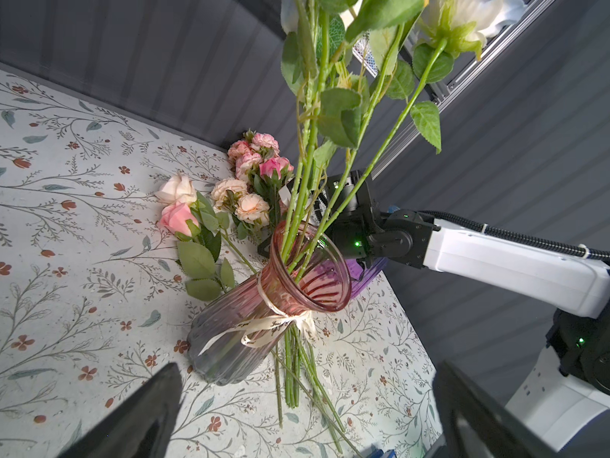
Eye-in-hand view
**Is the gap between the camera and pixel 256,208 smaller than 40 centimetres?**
No.

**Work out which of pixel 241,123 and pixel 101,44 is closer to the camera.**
Pixel 101,44.

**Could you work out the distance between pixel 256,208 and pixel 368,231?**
Around 25.0 centimetres.

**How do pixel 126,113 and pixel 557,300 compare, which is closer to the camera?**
Pixel 557,300.

